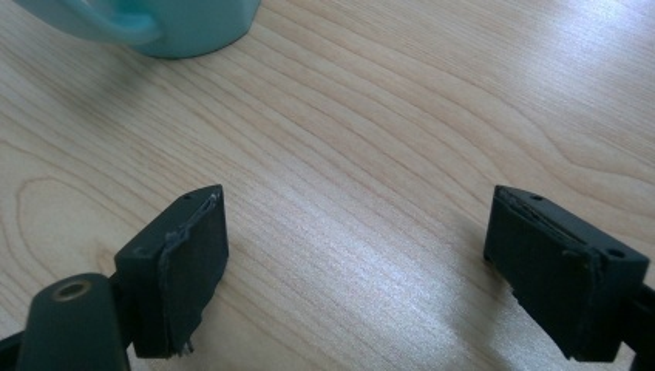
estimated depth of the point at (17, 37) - 15.2 centimetres
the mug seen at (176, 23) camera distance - 13.4 centimetres
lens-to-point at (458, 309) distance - 9.6 centimetres
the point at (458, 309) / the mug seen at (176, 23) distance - 14.5 centimetres
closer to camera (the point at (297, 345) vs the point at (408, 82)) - the point at (297, 345)
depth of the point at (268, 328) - 9.4 centimetres
